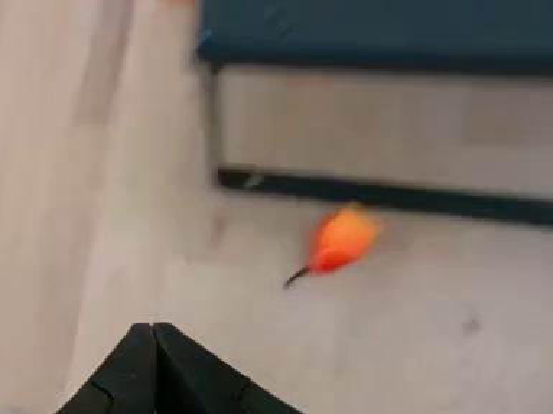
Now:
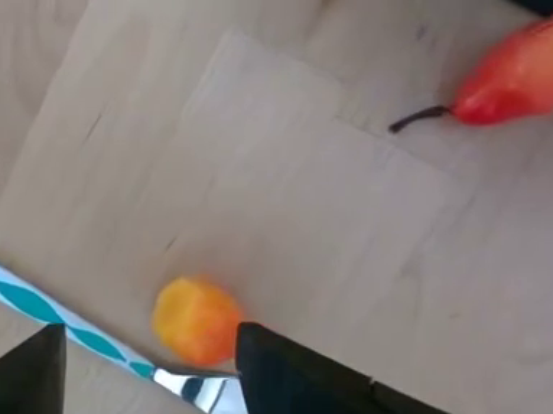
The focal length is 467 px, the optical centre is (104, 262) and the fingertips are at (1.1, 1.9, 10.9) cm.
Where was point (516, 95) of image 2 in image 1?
[337, 253]
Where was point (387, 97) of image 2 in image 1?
[275, 269]
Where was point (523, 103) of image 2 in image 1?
[343, 256]
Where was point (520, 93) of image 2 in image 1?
[338, 251]
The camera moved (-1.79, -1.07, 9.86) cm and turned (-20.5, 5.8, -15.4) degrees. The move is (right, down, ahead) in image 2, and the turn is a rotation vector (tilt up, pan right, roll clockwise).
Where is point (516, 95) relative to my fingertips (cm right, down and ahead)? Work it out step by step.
In image 1: (337, 253)
Lens distortion: small
Corrected for the turn = (337, 253) rotated by (20.5, -5.8, 15.4) degrees = (307, 142)
Shift in x = 307 − 516 = -209 px
Pixels from centre = 307 − 104 = 203 px
Depth = (focal length × move right − pixels from centre × move ahead) ÷ shift = (467 × (-1.79) − 203 × 9.86) ÷ (-209) = (-835.93 − 2001.58) ÷ (-209) = -2837.51 ÷ (-209) = 13.6 cm
Right of the camera = (x − centre x) × depth ÷ focal length = (516 − 104) × 13.6 ÷ 467 = 12.0 cm
Down from the camera = (y − centre y) × depth ÷ focal length = (95 − 262) × 13.6 ÷ 467 = -4.9 cm
From the fingertips = (right, down, depth) − fingertips = (12.0, -4.9, 13.6) − (1.1, 1.9, 10.9) = (10.9, -6.8, 2.7) cm
If I closed now, would that point be between the fingertips? no
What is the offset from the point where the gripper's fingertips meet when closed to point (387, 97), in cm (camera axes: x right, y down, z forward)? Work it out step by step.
In image 1: (275, 269)
Lens distortion: small
Corrected for the turn = (275, 269) rotated by (20.5, -5.8, 15.4) degrees = (244, 141)
Shift in x = 244 − 387 = -143 px
Pixels from centre = 244 − 104 = 140 px
Depth = (focal length × move right − pixels from centre × move ahead) ÷ shift = (467 × (-1.79) − 140 × 9.86) ÷ (-143) = (-835.93 − 1380.4) ÷ (-143) = -2216.33 ÷ (-143) = 15.5 cm
Right of the camera = (x − centre x) × depth ÷ focal length = (387 − 104) × 15.5 ÷ 467 = 9.4 cm
Down from the camera = (y − centre y) × depth ÷ focal length = (97 − 262) × 15.5 ÷ 467 = -5.5 cm
From the fingertips = (right, down, depth) − fingertips = (9.4, -5.5, 15.5) − (1.1, 1.9, 10.9) = (8.3, -7.4, 4.6) cm
If I closed now, would that point be between the fingertips? no
